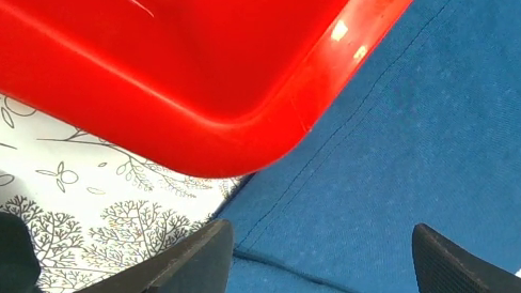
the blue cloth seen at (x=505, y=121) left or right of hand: right
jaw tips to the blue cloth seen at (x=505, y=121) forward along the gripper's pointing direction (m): 0.094
